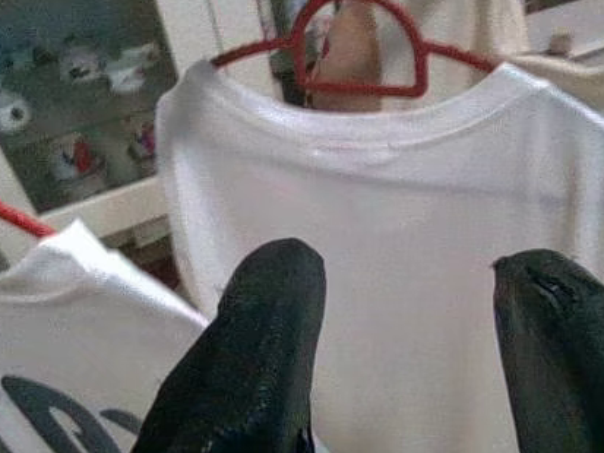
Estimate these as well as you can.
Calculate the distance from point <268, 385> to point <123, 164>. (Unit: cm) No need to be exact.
87 centimeters

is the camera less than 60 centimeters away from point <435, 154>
yep

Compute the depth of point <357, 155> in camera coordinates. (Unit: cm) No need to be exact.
34 centimeters

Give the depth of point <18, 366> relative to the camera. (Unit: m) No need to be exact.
0.29 meters

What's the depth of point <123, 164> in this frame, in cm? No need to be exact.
89 centimeters

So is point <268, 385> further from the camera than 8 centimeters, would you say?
nope

